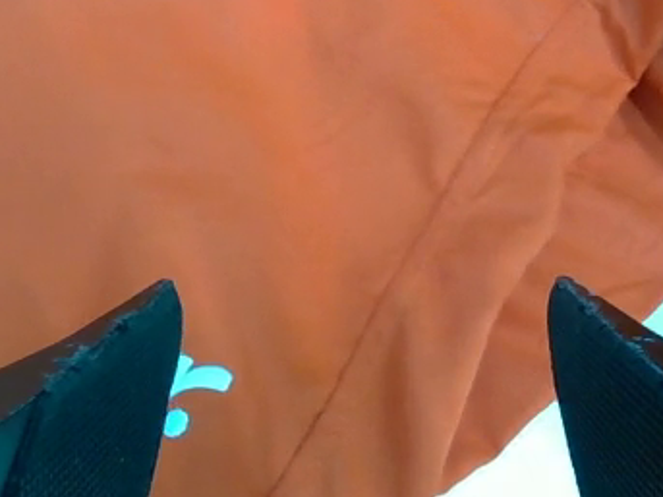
Prompt: Locate the orange cloth and estimate the distance from the camera (centimetres).
Response: (x=325, y=87), 23.6 cm

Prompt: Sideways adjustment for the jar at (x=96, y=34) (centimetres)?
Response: This photo doesn't show any jar.

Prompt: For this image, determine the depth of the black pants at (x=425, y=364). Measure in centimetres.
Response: I can't see the black pants here.

